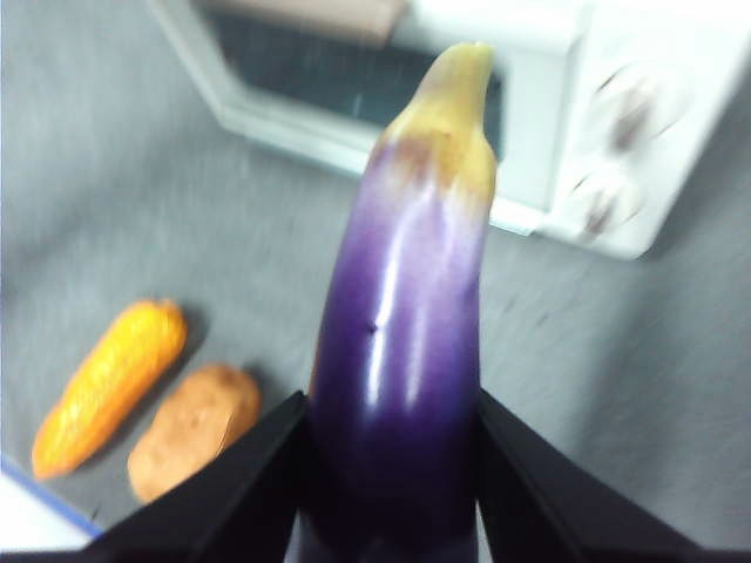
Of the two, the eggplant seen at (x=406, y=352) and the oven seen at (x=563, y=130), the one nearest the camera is the eggplant.
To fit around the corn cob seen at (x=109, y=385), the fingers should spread 2 in.
